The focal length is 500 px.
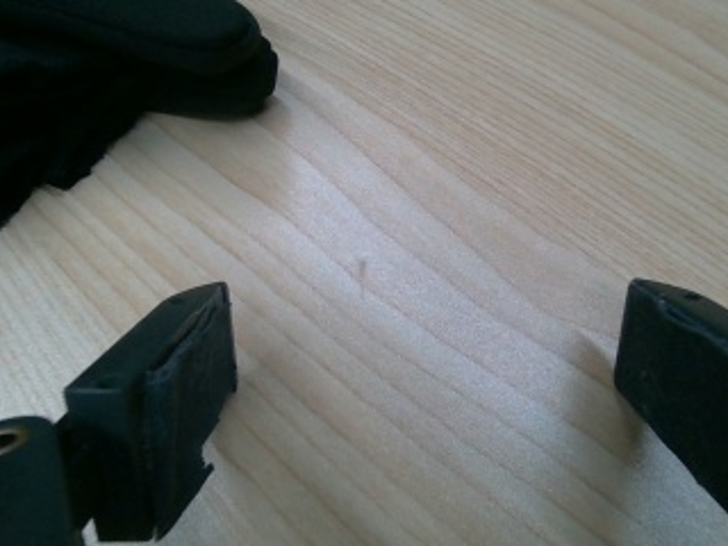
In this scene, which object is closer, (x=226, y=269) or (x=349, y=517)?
(x=349, y=517)

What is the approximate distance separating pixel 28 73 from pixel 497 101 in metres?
0.119

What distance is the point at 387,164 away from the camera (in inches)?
5.15

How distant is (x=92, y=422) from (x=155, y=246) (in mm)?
70

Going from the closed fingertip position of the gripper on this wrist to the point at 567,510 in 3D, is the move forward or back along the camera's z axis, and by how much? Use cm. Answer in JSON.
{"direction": "back", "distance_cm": 2.2}

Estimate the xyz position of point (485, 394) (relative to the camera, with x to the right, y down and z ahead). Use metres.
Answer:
(0.025, 0.025, 0.101)

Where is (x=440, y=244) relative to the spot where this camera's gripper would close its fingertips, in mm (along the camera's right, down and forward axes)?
(6, -13, 7)

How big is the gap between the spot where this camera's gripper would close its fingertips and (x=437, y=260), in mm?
11

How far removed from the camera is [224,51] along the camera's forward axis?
0.123m

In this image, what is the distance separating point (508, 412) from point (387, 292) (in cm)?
3.6

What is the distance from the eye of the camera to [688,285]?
111 mm

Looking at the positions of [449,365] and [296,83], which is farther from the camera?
[296,83]

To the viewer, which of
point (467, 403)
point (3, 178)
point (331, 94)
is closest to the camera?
point (467, 403)

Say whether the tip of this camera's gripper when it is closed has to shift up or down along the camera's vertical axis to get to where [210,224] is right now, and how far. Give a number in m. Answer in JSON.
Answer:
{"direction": "up", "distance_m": 0.019}

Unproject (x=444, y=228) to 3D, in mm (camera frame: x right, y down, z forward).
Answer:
(20, -11, 121)

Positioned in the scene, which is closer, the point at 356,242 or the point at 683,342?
the point at 683,342

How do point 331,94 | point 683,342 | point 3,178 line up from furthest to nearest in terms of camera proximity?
1. point 331,94
2. point 3,178
3. point 683,342

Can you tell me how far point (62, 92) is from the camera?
12.5 centimetres

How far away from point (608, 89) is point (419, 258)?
8.1 cm

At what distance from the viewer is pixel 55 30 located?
121 mm

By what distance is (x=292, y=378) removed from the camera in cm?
10.4

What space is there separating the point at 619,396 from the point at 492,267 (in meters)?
0.038

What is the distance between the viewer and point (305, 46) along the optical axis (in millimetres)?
154

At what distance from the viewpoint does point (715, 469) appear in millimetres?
67

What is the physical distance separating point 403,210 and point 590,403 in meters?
0.061

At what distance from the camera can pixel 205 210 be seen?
125mm

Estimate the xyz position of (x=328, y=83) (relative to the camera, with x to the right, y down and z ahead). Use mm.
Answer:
(-10, -56, 146)
